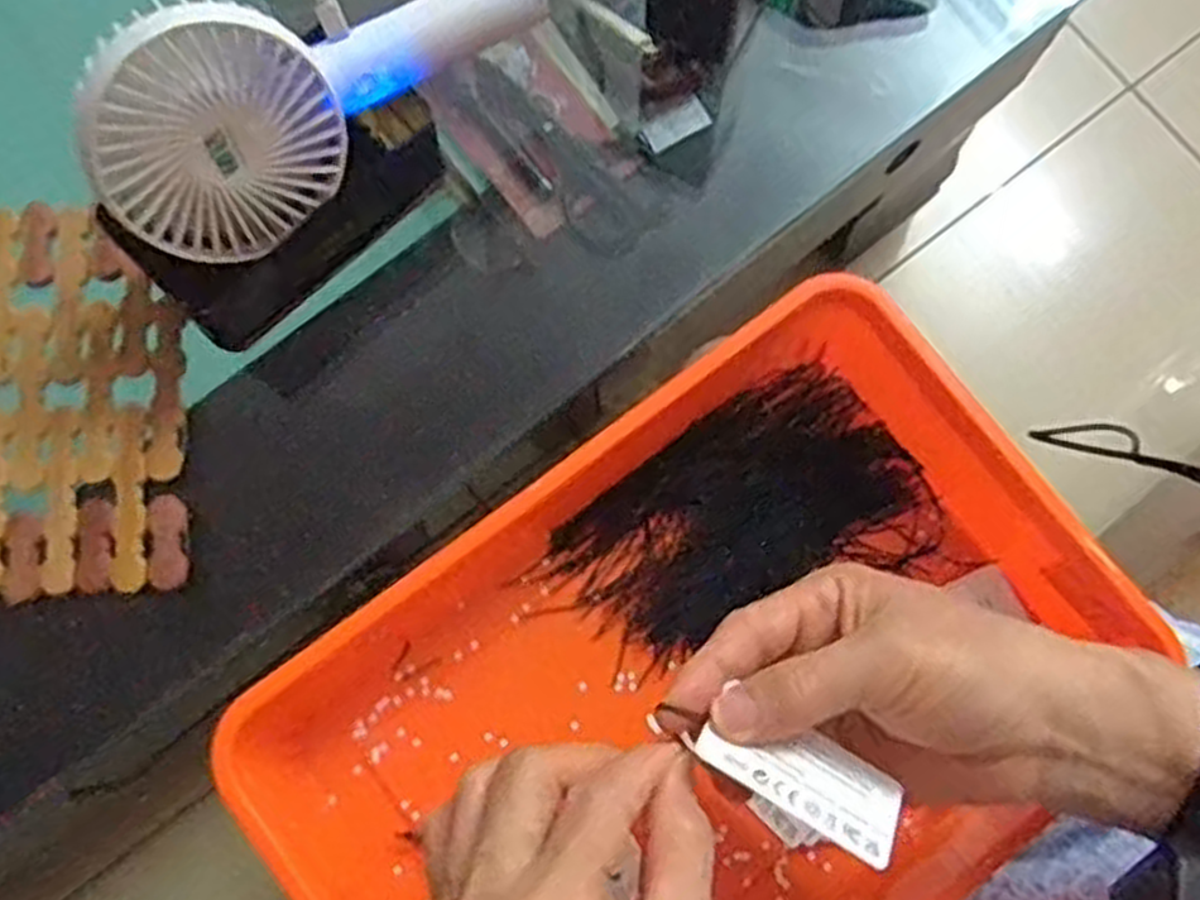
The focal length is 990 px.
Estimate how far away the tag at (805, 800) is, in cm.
30.5
